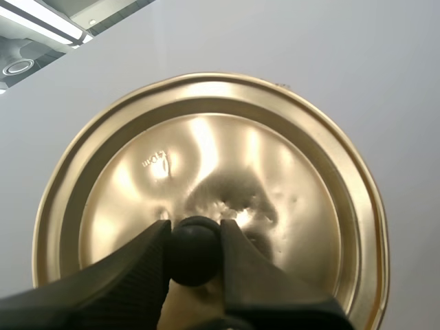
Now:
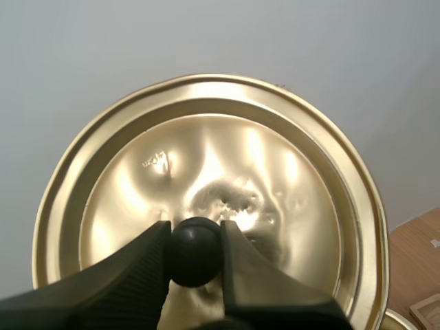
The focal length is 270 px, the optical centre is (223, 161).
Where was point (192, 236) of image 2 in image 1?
moved
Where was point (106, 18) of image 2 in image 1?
hidden
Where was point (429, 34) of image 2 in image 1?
out of view
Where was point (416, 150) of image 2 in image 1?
out of view
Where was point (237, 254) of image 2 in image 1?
on the gripper
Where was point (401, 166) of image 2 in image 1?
out of view
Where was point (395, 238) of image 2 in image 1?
out of view
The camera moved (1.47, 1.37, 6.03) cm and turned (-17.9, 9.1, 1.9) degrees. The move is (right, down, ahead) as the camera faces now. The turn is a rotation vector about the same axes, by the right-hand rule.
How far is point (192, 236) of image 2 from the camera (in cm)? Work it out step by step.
Match in image 1: it moved, so can't triangulate
Depth by eye ~ 11.5 cm
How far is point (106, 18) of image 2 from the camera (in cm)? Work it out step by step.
Match in image 1: hidden, so can't triangulate
Depth by eye ~ 25.2 cm
